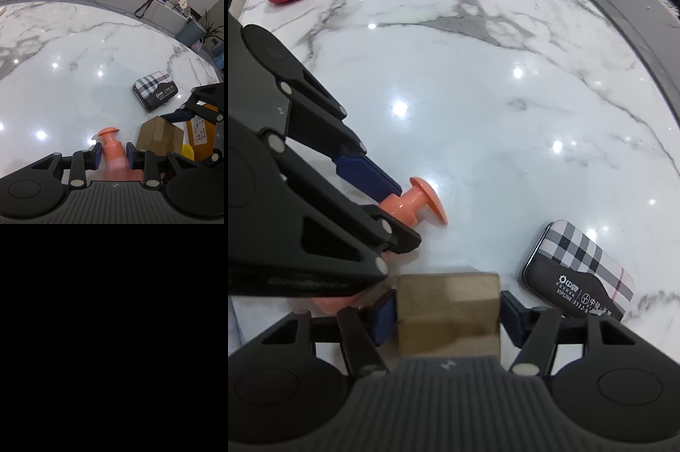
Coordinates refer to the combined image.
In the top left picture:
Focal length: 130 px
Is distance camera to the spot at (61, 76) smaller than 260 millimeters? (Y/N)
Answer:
Y
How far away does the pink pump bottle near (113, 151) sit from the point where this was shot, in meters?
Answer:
approximately 0.144 meters
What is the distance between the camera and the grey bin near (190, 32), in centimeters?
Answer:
approximately 111.7 centimeters
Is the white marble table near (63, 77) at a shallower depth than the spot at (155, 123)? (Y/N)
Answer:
N
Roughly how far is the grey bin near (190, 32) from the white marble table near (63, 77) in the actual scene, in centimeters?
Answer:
approximately 165.5 centimeters
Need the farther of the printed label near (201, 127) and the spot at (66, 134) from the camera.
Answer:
the printed label near (201, 127)
